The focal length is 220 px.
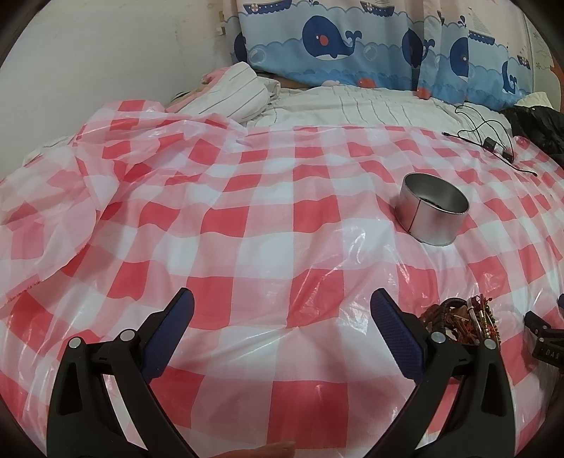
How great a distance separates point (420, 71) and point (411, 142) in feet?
2.012

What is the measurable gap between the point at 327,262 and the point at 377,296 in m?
0.096

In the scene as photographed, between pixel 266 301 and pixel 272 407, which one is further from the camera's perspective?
pixel 266 301

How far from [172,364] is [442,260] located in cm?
29.2

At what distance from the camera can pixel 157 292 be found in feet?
0.629

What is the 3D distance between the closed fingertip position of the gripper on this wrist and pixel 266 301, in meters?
0.063

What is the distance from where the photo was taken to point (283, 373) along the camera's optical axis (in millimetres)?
138

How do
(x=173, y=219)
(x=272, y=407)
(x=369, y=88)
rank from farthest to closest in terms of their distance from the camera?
1. (x=369, y=88)
2. (x=173, y=219)
3. (x=272, y=407)

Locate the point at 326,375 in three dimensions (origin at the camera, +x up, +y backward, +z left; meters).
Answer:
(-0.107, -0.131, -0.034)

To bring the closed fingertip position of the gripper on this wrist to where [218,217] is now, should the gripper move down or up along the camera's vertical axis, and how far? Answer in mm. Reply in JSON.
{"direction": "up", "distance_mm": 50}

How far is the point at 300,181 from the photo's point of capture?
1.023ft

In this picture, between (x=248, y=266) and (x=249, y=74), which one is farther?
(x=249, y=74)

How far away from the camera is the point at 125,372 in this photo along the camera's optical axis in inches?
1.72

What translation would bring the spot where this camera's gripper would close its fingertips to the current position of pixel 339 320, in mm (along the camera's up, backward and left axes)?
(-38, -28, -48)

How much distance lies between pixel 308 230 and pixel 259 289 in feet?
0.277

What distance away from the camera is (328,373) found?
13.2cm

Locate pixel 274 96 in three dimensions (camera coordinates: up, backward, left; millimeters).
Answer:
(572, -808, 26)

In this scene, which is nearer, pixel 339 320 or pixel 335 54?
pixel 339 320

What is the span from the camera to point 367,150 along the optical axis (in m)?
0.406

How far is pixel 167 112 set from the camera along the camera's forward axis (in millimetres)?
369

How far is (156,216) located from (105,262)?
10.0 cm

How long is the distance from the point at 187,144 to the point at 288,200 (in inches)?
10.48

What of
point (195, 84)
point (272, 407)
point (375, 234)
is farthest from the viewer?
point (195, 84)

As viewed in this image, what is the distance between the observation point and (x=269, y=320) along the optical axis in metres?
0.173

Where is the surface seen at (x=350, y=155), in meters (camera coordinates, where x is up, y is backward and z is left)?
(0.146, -0.396, -0.140)

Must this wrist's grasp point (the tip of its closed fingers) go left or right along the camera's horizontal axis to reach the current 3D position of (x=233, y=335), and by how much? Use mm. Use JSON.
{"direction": "left", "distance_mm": 39}

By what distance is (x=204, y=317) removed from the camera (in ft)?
0.605
